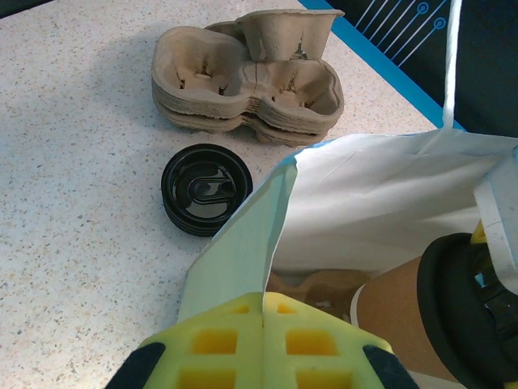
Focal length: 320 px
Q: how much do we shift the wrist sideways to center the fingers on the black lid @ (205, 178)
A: left: 61 millimetres
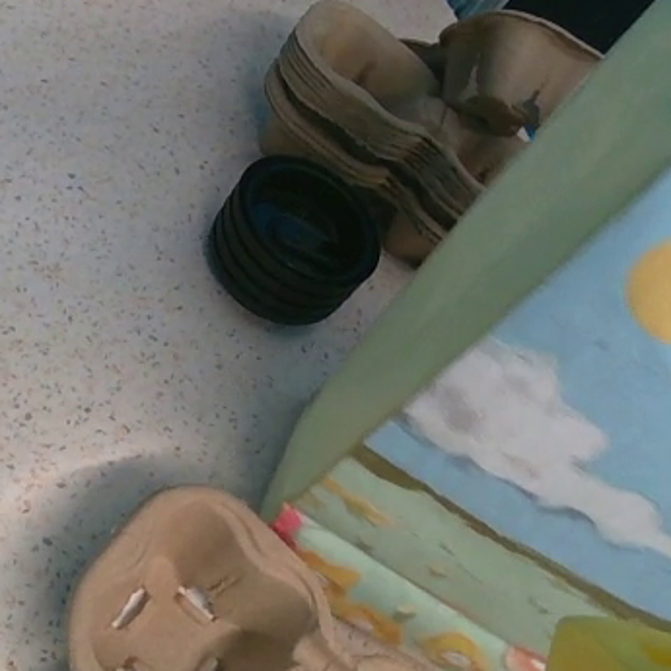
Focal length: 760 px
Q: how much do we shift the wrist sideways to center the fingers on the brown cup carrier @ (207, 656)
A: left: 19 millimetres
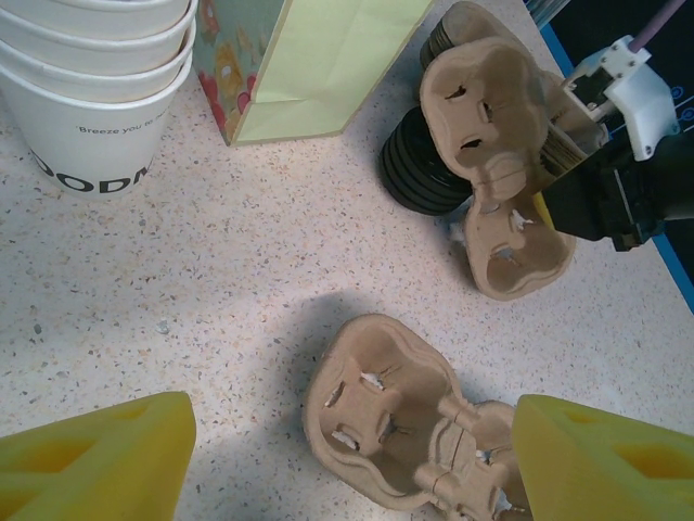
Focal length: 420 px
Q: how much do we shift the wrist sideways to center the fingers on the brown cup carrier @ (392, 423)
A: right: 28 millimetres
